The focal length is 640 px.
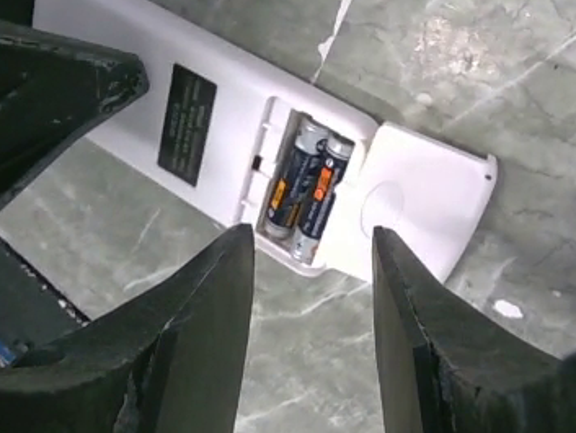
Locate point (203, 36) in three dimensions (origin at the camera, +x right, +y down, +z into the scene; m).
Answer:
(-0.026, -0.055, 0.193)

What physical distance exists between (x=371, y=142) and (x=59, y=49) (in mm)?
88

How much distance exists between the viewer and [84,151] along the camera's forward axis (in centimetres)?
26.0

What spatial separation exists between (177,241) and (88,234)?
1.97 inches

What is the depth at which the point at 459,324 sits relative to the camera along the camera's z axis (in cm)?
8.8

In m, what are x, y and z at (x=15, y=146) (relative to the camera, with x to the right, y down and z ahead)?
(-0.074, -0.019, 0.178)

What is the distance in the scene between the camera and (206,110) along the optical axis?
0.195 metres

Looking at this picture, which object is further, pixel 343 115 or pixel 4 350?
pixel 4 350

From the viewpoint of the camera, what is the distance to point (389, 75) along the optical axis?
0.178 meters

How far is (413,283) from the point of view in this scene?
10.4cm

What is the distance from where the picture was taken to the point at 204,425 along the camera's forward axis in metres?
0.105

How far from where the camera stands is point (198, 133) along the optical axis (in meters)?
0.200

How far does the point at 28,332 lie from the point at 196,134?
0.181 metres

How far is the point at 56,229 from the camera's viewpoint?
0.289 metres

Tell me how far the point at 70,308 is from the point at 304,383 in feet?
0.407

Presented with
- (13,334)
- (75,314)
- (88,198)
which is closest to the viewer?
(88,198)

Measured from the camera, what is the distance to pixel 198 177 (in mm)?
207

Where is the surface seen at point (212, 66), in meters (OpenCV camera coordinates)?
(-0.022, -0.044, 0.189)

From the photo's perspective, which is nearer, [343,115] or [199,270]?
[199,270]

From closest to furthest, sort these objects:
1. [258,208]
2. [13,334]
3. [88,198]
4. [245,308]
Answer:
[245,308], [258,208], [88,198], [13,334]

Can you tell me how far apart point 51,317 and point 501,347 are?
0.274 metres

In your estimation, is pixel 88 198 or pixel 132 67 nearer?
pixel 132 67

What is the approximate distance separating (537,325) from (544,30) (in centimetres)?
8.3
